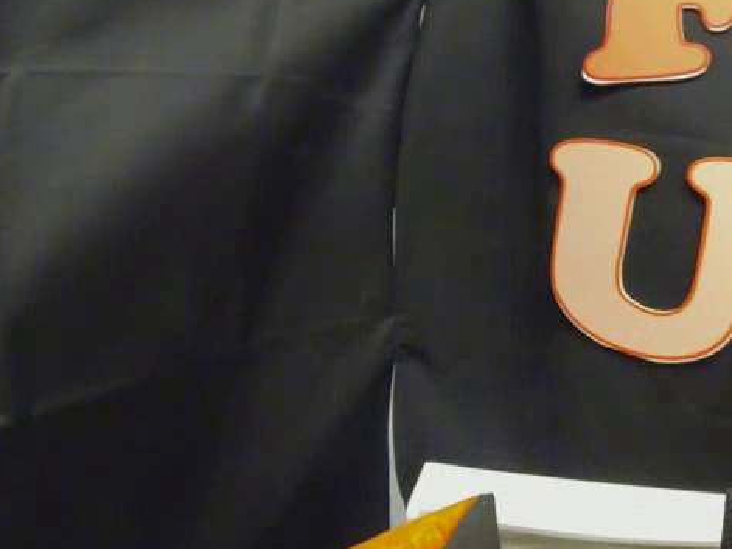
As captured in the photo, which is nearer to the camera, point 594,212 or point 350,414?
point 594,212

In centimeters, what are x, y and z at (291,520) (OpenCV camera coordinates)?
(-17.0, 43.9, 74.4)

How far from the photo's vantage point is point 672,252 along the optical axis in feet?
1.67

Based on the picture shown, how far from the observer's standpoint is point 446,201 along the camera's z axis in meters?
0.78

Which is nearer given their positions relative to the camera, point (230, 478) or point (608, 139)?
point (608, 139)

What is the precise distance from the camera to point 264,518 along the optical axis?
2.317 feet

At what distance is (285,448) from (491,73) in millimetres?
716

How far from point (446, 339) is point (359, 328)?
14.7 centimetres

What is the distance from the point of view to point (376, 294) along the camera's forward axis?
83.8 centimetres

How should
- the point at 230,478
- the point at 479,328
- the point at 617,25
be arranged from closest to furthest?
the point at 617,25
the point at 230,478
the point at 479,328

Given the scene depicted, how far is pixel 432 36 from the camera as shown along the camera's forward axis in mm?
765

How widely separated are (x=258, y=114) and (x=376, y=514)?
32.01 inches

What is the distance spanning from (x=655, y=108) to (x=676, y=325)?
32.1cm

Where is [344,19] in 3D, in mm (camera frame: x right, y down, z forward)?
(-80, -426, 678)

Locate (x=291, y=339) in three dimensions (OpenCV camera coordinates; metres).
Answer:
(-0.115, 0.103, 0.727)

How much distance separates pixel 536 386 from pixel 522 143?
41.8 cm

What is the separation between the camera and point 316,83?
0.68 meters

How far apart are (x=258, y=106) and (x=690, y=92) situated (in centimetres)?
55.2

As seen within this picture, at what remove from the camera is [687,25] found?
0.47 m

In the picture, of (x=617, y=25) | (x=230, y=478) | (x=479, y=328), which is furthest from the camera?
(x=479, y=328)

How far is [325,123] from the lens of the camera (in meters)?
0.70

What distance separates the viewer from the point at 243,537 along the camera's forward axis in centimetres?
67.3

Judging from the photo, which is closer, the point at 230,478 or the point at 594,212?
the point at 594,212
